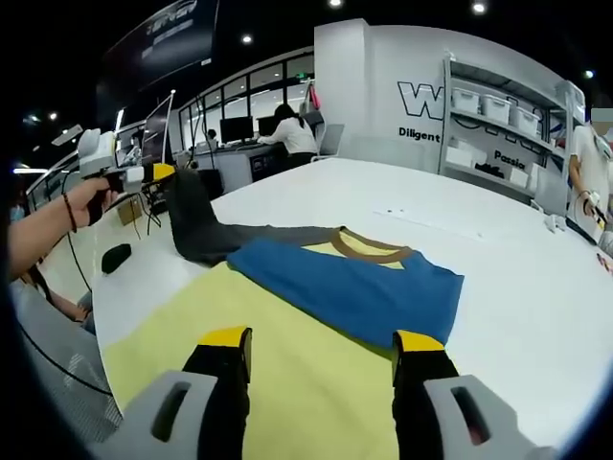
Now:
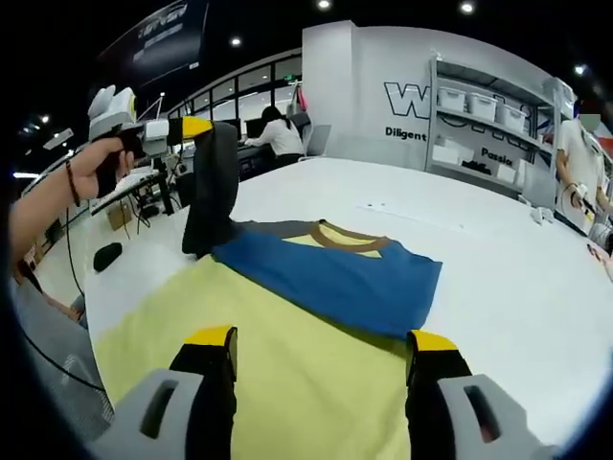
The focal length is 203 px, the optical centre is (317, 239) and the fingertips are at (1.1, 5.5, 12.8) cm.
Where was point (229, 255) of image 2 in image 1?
[245, 263]
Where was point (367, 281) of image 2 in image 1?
[389, 293]
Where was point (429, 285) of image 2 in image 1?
[452, 299]
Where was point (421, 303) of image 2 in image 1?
[444, 317]
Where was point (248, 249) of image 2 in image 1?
[265, 257]
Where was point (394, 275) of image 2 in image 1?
[416, 287]
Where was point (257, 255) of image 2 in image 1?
[274, 263]
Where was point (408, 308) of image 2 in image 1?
[431, 322]
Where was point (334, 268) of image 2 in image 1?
[355, 279]
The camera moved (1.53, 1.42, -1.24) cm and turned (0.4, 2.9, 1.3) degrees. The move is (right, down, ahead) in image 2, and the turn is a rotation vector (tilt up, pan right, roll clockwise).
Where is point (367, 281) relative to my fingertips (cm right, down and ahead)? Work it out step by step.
In image 1: (389, 293)
Lens distortion: too large to triangulate
Depth by eye ≈ 24.5 cm
Right of the camera ≈ 6.3 cm
Down from the camera ≈ 5.3 cm
Offset = (right, down, depth) − fingertips = (6.3, 5.3, 24.5) − (1.1, 5.5, 12.8) = (5.2, -0.2, 11.7) cm
Between the fingers? no
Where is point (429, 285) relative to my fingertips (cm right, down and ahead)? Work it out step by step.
In image 1: (452, 299)
Lens distortion: too large to triangulate
Depth by eye ≈ 22.1 cm
Right of the camera ≈ 14.0 cm
Down from the camera ≈ 5.7 cm
Offset = (right, down, depth) − fingertips = (14.0, 5.7, 22.1) − (1.1, 5.5, 12.8) = (12.9, 0.2, 9.3) cm
Between the fingers? no
